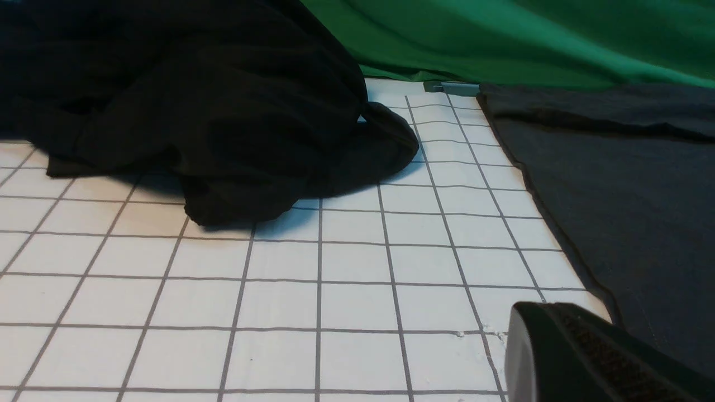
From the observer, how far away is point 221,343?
0.919 feet

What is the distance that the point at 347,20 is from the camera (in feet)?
1.93

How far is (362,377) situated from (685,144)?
17.23 inches

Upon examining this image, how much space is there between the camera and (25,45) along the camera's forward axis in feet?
1.44

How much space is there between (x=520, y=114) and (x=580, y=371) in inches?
18.60

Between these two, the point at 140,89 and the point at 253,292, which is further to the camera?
the point at 140,89

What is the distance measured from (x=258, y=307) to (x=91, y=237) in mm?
133

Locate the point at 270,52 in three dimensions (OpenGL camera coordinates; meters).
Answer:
(-0.070, 0.122, -0.400)

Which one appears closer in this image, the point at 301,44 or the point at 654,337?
the point at 654,337

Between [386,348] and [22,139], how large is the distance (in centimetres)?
37.0

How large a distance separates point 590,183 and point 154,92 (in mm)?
368

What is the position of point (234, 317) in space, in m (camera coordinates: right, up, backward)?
(-0.073, -0.065, -0.296)

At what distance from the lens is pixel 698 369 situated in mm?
294

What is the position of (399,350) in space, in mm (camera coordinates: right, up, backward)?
(23, -81, -286)

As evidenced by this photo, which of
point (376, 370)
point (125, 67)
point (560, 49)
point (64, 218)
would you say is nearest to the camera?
point (376, 370)

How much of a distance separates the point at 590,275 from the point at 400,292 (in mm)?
137

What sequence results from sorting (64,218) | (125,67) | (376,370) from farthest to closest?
(125,67) > (64,218) > (376,370)

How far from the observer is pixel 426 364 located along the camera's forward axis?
0.28m

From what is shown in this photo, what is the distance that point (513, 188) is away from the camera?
0.44m

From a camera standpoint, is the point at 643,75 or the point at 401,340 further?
the point at 643,75

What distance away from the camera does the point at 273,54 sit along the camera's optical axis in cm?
40.1

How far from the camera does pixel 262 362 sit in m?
0.27

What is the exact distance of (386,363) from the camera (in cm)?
27.9
